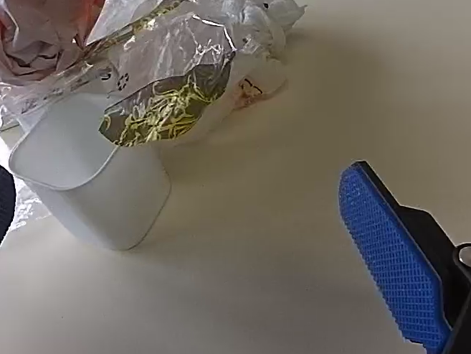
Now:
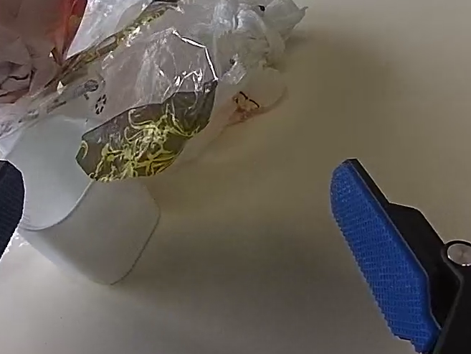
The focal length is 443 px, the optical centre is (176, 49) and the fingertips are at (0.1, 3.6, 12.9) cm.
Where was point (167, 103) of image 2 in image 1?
[189, 74]
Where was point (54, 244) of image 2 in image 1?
[77, 206]
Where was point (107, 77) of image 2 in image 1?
[127, 59]
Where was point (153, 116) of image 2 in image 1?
[176, 86]
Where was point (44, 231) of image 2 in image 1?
[69, 192]
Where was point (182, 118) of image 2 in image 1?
[203, 86]
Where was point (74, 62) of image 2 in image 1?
[95, 48]
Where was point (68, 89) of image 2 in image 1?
[92, 69]
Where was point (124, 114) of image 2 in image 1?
[147, 87]
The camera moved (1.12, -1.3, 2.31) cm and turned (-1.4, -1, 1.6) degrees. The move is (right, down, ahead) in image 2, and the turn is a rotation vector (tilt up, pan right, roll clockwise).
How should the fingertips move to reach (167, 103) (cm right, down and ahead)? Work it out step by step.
Same point in image 1: (189, 74)
Lens distortion: small
Corrected for the turn = (189, 74) rotated by (1.4, 1, -1.6) degrees = (197, 63)
Disparity in y = 63 - 103 = -40 px
Pixels from centre = 63 - 49 = 14 px
Depth = (focal length * move down - pixels from centre * move ahead) / disparity = (443 * (-1.3) - 14 * 2.31) / (-40) = (-575.9 - 32.34) / (-40) = -608.24 / (-40) = 15.2 cm
Right of the camera = (x - centre x) * depth / focal length = (167 - 176) * 15.2 / 443 = -0.3 cm
Down from the camera = (y - centre y) * depth / focal length = (103 - 49) * 15.2 / 443 = 1.9 cm
Offset = (right, down, depth) - fingertips = (-0.3, 1.9, 15.2) - (0.1, 3.6, 12.9) = (-0.4, -1.7, 2.3) cm
Between the fingers? no
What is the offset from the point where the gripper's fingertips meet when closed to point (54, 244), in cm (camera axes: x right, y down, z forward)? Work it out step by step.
Same point in image 1: (77, 206)
Lens distortion: too large to triangulate
Estimated depth ~ 16.3 cm
Right of the camera ~ -5.0 cm
Down from the camera ~ 7.9 cm
Offset = (right, down, depth) - fingertips = (-5.0, 7.9, 16.3) - (0.1, 3.6, 12.9) = (-5.1, 4.3, 3.4) cm
Between the fingers? no
